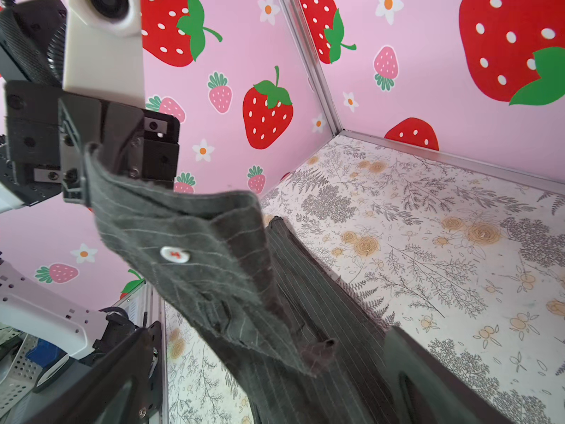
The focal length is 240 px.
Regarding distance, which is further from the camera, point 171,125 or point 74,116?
point 171,125

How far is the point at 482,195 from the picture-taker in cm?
42.5

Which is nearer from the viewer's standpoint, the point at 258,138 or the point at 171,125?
the point at 171,125

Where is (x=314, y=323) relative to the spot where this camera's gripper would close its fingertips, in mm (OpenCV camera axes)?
(59, 127, 314)

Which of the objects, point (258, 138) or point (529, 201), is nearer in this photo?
point (529, 201)

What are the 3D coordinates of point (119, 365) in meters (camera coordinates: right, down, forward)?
(-0.052, 0.046, 0.073)

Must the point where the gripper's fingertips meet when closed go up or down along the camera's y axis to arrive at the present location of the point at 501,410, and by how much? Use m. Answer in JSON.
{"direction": "down", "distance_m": 0.143}

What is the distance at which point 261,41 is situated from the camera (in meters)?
0.640

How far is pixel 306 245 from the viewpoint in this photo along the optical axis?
535 millimetres

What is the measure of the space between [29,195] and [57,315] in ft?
0.858

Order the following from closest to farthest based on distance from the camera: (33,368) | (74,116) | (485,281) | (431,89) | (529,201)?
1. (74,116)
2. (485,281)
3. (529,201)
4. (431,89)
5. (33,368)

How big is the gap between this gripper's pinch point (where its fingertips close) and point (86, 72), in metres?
0.179

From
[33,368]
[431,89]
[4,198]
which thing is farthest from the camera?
[33,368]

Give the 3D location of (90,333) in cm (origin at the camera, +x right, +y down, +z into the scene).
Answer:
(-34.5, 20.4, 40.9)

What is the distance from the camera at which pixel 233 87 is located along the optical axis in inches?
25.80

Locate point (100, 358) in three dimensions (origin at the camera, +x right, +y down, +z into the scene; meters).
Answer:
(-0.332, 0.249, 0.417)

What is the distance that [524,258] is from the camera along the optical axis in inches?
13.40

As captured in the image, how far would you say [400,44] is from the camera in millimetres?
477

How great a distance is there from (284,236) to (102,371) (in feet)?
1.689

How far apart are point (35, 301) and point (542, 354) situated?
67.8 cm

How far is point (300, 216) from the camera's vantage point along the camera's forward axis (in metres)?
0.610

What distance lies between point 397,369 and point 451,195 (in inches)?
17.99

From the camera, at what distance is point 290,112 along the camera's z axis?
0.758 metres

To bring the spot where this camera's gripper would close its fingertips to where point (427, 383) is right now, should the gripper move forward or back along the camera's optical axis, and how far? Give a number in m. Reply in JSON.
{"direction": "back", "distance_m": 0.022}

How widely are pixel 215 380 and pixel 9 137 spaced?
44.0 cm

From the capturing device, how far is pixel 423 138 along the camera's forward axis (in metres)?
0.572

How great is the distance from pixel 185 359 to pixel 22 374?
584mm
